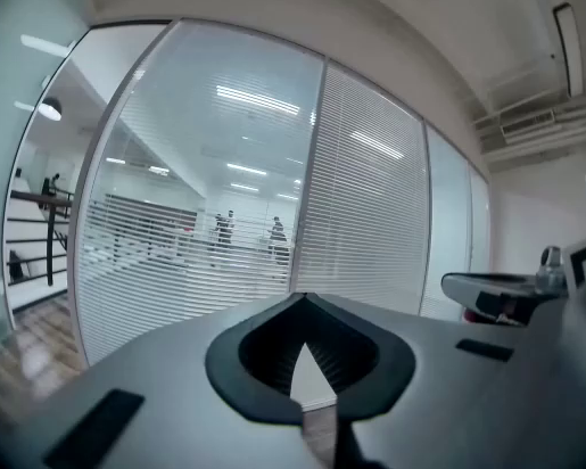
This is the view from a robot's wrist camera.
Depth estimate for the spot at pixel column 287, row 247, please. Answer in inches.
Close to 27.7 inches.
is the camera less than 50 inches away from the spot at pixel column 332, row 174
Yes
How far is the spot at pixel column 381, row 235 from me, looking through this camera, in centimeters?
83.9 centimeters, roughly.
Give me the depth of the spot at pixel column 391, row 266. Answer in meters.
Looks like 0.879 meters.
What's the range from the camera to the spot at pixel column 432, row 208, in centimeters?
93.0 centimeters.
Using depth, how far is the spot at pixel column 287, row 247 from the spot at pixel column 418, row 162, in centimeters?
They're about 99.9 centimeters apart.
